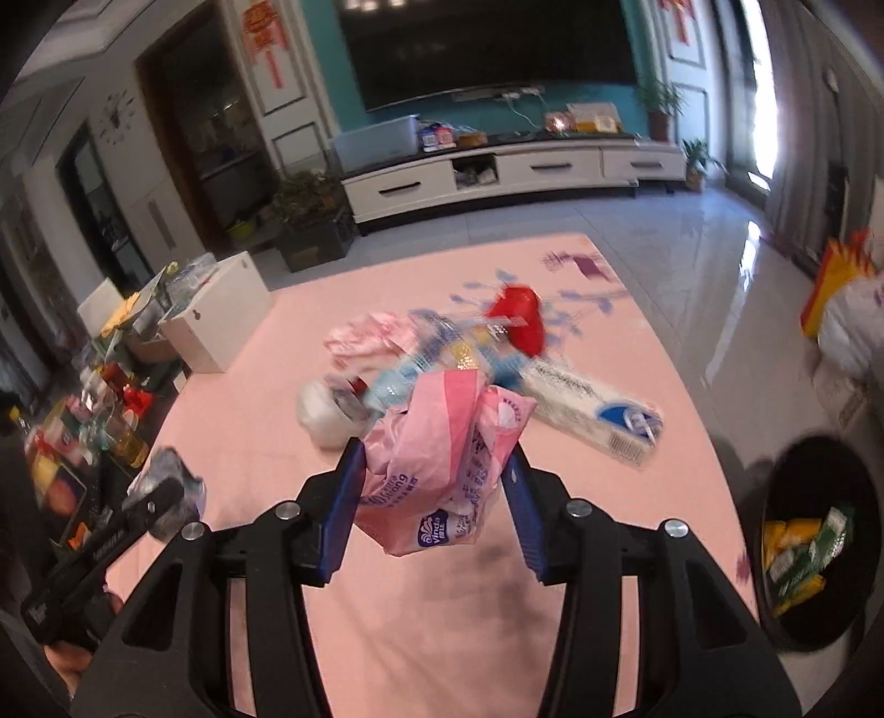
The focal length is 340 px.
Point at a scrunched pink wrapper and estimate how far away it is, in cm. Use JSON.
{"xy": [437, 454], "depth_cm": 10.1}
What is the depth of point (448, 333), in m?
0.288
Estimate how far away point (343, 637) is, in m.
0.182
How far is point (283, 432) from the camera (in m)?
0.344
